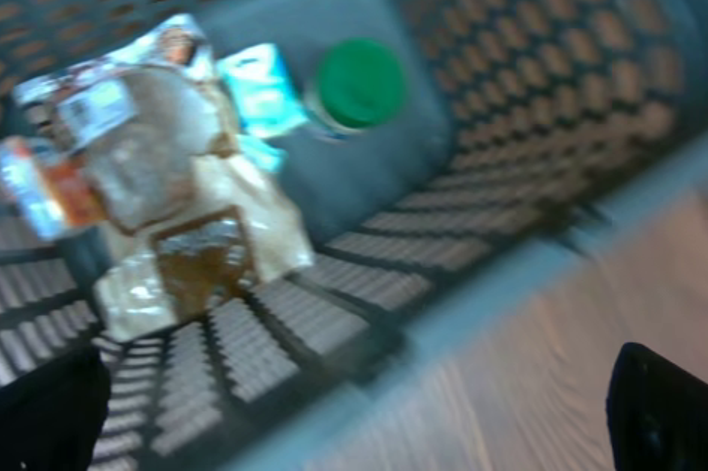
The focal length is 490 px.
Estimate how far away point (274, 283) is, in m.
0.369
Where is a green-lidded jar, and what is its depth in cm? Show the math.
Pixel: (356, 91)
Edge pixels: (338, 45), (371, 127)
Apparent size = sqrt((371 - 338)^2 + (127 - 45)^2) = 88 px
Actual size ≈ 6.6 cm
Distance from the camera = focal length * actual size / apparent size = 490 * 6.6 / 88 = 36.8 cm
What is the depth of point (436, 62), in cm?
44.5
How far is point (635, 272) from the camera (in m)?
0.541
